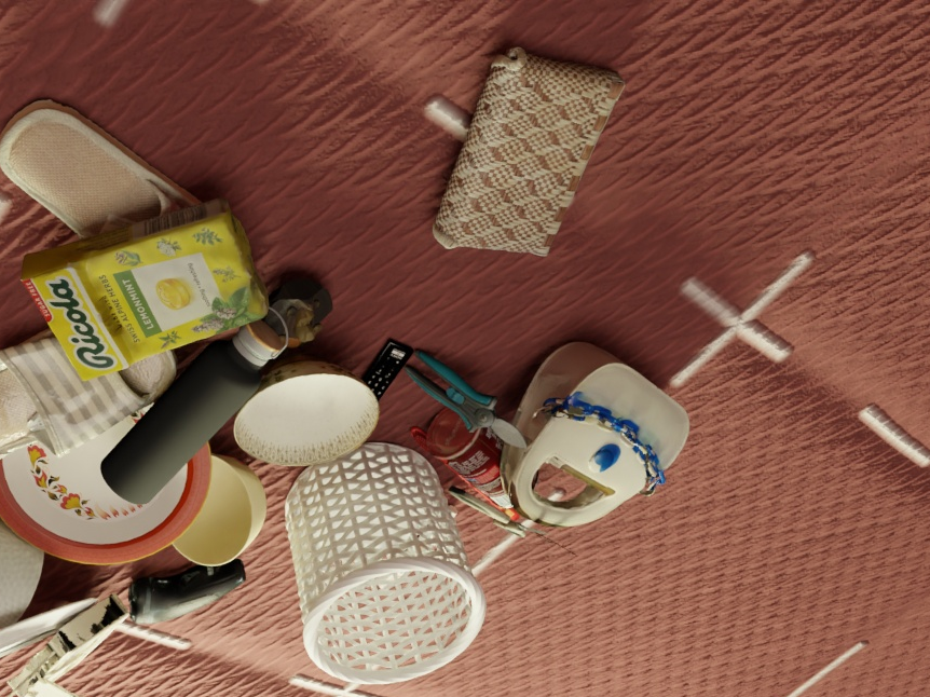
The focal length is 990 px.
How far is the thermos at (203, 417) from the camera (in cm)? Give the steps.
Edges: (283, 316), (114, 491)
Physical span across the line of sight ~ 22.7 cm
Apparent span = sqrt((283 - 114)**2 + (491 - 316)**2) = 243 px
Distance from the camera = focal length * physical span / apparent span = 990 * 22.7 / 243 = 92.5 cm
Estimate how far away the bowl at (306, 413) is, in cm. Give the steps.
Edges: (236, 415), (379, 415)
Physical span across the line of sight ~ 14.3 cm
Apparent span = 379 - 236 = 143 px
Distance from the camera = focal length * physical span / apparent span = 990 * 14.3 / 143 = 99.0 cm
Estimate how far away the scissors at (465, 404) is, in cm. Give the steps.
Edges: (406, 365), (526, 447)
Physical span across the line of sight ~ 15.0 cm
Apparent span = sqrt((526 - 406)**2 + (447 - 365)**2) = 145 px
Distance from the camera = focal length * physical span / apparent span = 990 * 15.0 / 145 = 102.4 cm
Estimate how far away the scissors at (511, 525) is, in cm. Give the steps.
Edges: (449, 487), (574, 555)
Physical span across the line of sight ~ 16.4 cm
Apparent span = sqrt((574 - 449)**2 + (555 - 487)**2) = 142 px
Distance from the camera = focal length * physical span / apparent span = 990 * 16.4 / 142 = 114.3 cm
